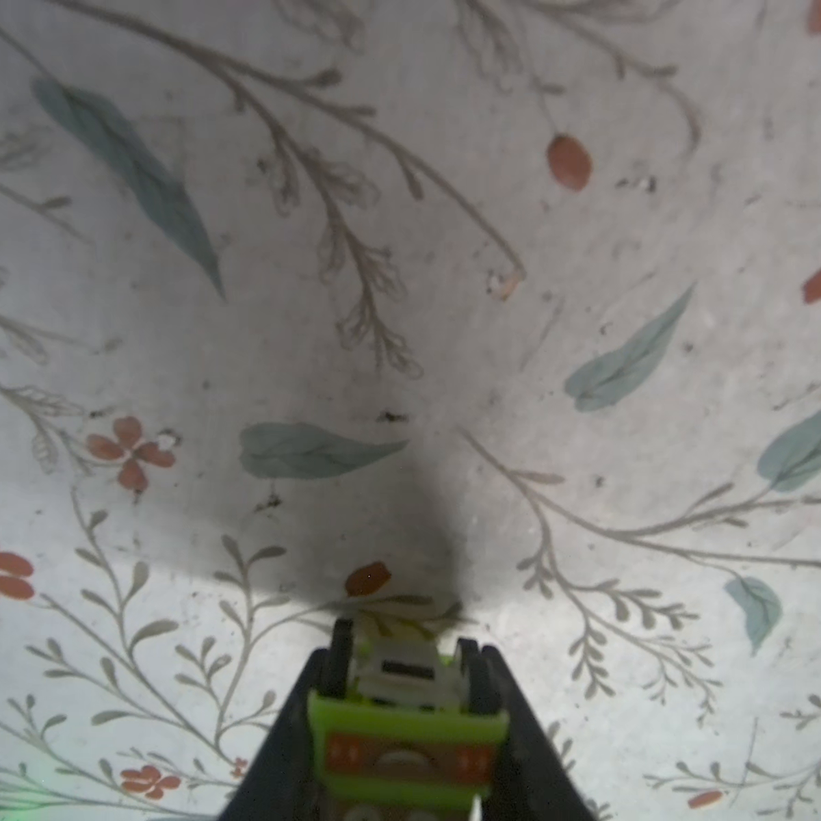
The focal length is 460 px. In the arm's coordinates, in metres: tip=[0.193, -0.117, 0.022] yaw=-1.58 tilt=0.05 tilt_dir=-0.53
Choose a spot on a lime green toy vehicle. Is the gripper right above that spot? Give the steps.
Lime green toy vehicle: at (406, 710)
Going straight down, the gripper lands at: (398, 677)
Error right in the image ≈ 0.001 m
Error up in the image ≈ 0.013 m (measured parallel to the ground, though from here the point appears below the landing spot)
Image right, in the arm's axes = (cos(yaw), sin(yaw)) = (cos(-1.58), sin(-1.58)) = (-0.009, -1.000)
Image up, in the arm's axes = (-sin(yaw), cos(yaw)) = (1.000, -0.009)
Move = error right × image right + error up × image up = 0.001 × (-0.009, -1.000) + 0.013 × (1.000, -0.009) = (0.013, -0.001) m
Target = tip + move = (0.193, -0.117) + (0.013, -0.001) = (0.206, -0.118) m
Distance to move = √(0.013² + (-0.001)²) = 0.013 m
Lined up (within 0.02 m)? 0.013 < 0.02, so yes
